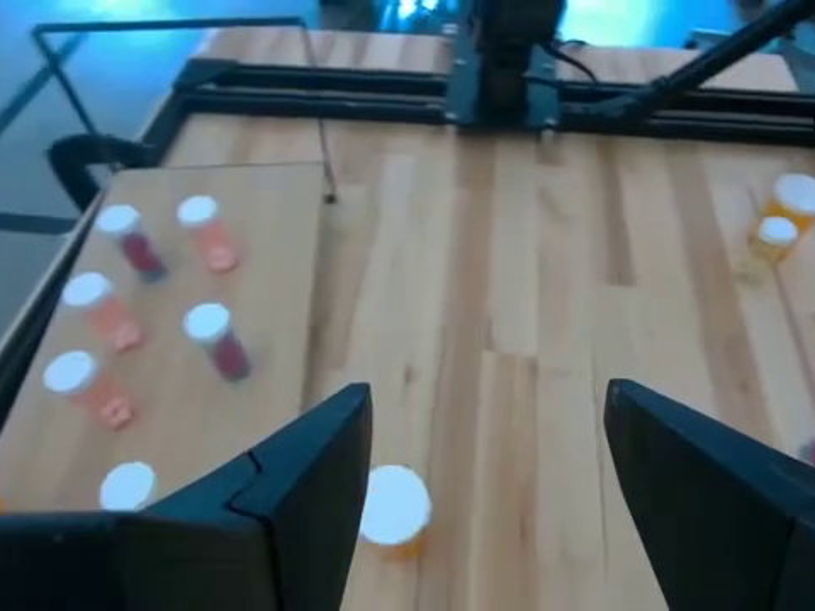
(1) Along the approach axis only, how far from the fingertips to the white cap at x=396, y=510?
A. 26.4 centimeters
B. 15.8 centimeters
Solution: B
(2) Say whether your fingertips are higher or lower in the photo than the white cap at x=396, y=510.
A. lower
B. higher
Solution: B
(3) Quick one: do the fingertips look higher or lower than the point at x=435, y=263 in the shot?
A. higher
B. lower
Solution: B
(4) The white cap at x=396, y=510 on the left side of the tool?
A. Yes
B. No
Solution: A
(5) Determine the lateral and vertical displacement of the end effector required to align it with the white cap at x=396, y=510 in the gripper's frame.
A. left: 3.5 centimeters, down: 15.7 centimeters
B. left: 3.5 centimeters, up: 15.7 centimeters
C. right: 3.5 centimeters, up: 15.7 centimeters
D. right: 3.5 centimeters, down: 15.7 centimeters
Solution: A
